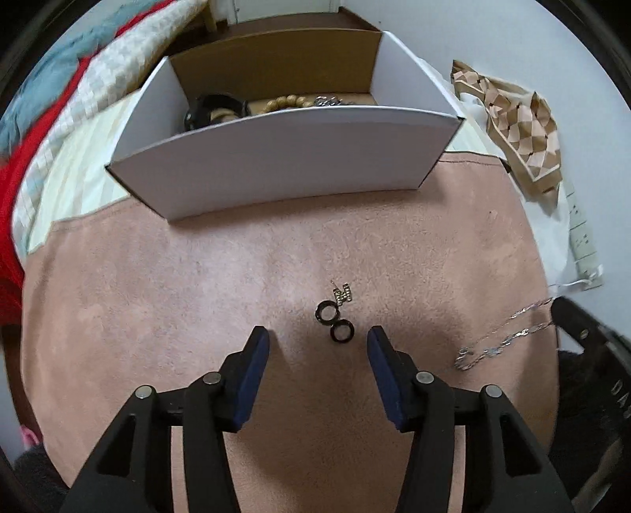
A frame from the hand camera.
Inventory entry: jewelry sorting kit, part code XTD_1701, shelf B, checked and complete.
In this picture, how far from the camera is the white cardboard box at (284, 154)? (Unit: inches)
4.2 inches
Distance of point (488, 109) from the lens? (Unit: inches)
19.2 inches
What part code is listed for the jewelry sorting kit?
The part code listed is XTD_1701.
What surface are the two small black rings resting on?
A pinkish-brown, leather-like covering
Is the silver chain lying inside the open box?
No, the silver chain is outside the box, over at the right.
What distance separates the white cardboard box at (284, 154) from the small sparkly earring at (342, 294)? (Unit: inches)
3.2 inches
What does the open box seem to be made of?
Cardboard
